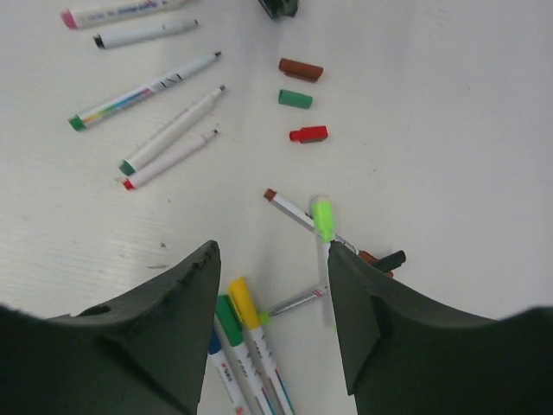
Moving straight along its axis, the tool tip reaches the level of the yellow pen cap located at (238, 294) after 35 millimetres.
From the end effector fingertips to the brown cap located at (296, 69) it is 219 millimetres.
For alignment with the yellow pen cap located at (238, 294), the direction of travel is left.
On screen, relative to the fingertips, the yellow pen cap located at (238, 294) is lower.
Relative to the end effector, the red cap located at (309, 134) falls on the right.
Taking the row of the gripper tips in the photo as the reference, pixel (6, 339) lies below it.
